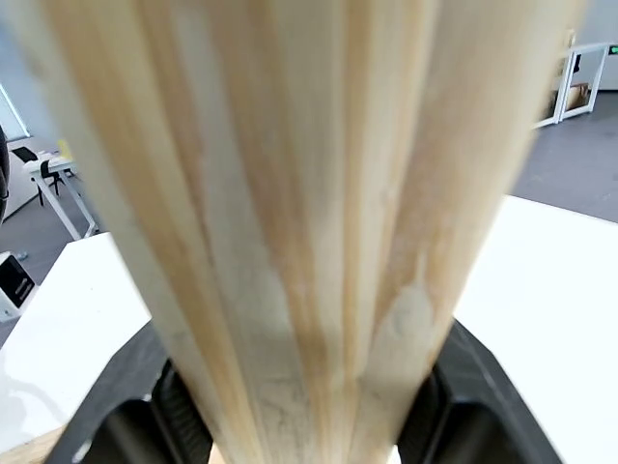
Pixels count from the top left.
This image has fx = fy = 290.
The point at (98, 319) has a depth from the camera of 366 millimetres.
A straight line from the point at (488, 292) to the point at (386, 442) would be 271 millimetres long.
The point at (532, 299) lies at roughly 269 millimetres from the camera.
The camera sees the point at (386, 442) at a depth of 66 millimetres.
